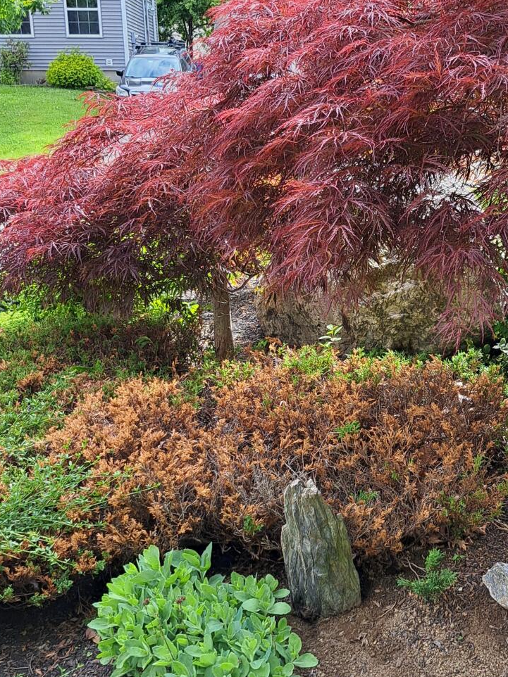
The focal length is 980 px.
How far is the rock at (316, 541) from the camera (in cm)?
276.3
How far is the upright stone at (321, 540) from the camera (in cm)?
276.3
